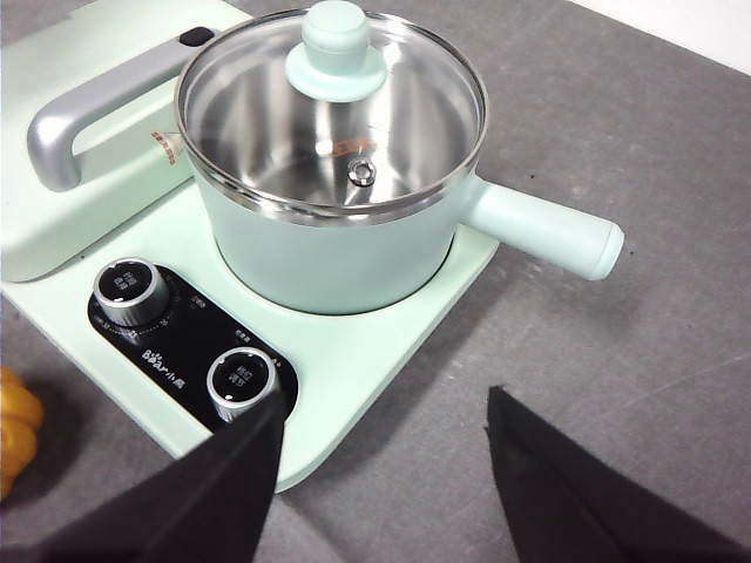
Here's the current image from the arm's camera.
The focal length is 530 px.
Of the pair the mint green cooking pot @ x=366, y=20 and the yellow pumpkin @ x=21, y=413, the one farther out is the yellow pumpkin.
